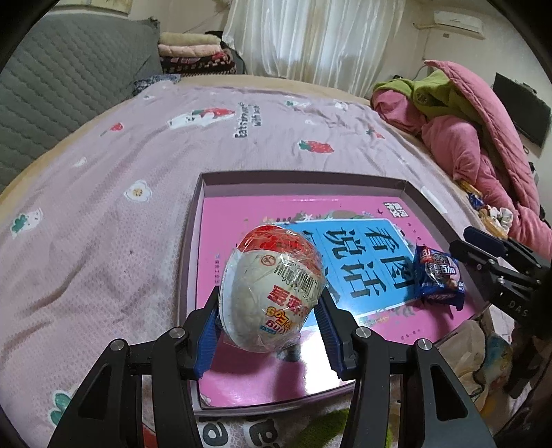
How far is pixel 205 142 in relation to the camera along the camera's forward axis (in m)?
0.330

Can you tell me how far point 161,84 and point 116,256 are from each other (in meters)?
0.851

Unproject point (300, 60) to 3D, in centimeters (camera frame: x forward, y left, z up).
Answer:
(190.9, -33.8, 212.9)

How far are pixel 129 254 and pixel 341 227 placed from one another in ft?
0.718

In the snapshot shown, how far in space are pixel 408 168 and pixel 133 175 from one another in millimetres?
532

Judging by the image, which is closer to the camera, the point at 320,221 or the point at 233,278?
the point at 233,278

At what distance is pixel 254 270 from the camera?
94mm

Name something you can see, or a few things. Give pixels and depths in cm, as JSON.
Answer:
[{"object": "lilac bedsheet", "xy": [121, 214], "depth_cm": 18.6}, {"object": "instant noodle bowl", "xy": [273, 293], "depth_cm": 8.8}]

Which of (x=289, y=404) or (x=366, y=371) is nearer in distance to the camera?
(x=366, y=371)

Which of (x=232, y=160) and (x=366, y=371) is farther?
(x=232, y=160)

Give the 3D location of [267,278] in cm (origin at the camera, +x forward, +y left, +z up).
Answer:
(9.1, 0.2, -1.8)

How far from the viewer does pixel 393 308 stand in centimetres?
15.7

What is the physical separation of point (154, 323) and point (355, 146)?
0.483 meters

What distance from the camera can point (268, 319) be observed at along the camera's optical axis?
8.6 cm

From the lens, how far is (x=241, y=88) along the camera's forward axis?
0.687m

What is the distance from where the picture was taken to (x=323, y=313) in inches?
3.74

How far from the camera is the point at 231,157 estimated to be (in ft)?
1.010

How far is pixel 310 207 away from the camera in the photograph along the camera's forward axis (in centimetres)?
24.4
